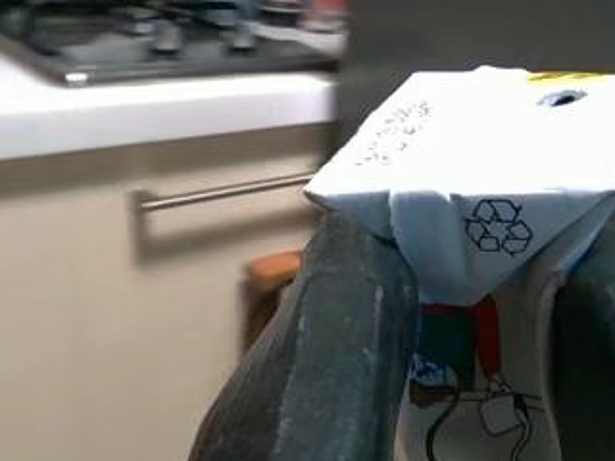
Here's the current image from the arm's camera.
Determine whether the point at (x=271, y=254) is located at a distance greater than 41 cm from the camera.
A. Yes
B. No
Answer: A
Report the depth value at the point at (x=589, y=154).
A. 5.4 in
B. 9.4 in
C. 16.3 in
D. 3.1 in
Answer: D
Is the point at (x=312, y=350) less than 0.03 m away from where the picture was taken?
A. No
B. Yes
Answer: A
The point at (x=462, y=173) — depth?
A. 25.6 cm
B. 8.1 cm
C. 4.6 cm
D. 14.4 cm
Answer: B
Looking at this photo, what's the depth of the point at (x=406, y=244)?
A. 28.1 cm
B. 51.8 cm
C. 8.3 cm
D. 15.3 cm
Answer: C
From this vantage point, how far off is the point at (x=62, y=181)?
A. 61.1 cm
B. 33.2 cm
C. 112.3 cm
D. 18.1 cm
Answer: A
